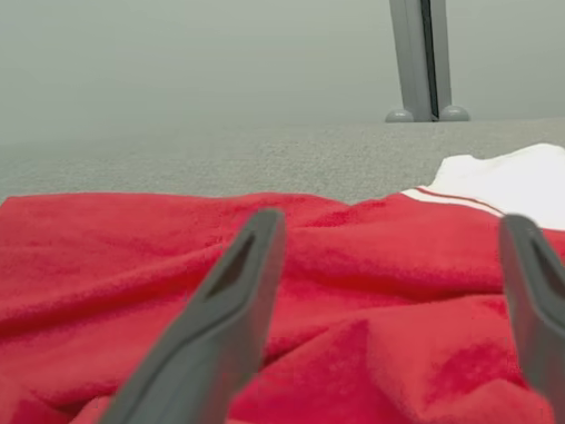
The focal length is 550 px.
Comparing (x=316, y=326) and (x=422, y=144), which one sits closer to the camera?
(x=316, y=326)

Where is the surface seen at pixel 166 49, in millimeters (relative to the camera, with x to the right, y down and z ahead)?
(-150, -215, 758)

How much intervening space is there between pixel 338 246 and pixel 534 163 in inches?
4.80

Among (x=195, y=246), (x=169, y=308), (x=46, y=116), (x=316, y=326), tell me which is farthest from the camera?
(x=46, y=116)

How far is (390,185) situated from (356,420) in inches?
6.58

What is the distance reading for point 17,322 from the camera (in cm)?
26.7

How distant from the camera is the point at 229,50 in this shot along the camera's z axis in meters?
0.725

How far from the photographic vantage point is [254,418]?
19.0cm

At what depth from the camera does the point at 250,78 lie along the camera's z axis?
73.8 cm

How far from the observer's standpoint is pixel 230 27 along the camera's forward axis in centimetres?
70.5

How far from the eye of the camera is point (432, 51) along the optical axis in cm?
64.1

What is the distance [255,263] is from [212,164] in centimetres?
30.9

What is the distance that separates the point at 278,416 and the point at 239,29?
59.7cm

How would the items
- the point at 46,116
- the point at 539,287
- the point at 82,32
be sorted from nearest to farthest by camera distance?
the point at 539,287, the point at 82,32, the point at 46,116

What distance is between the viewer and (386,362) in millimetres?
165

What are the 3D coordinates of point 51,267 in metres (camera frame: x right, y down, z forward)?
(-0.105, 0.026, 0.280)

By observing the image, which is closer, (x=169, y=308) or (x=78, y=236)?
(x=169, y=308)

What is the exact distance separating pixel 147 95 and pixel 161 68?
0.177 feet

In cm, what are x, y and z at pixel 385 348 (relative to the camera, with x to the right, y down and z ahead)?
(3.2, 4.3, 17.0)

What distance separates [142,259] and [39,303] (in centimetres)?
4.6

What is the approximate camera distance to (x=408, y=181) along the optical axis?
315mm

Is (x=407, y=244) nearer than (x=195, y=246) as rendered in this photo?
Yes

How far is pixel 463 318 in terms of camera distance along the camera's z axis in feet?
0.580
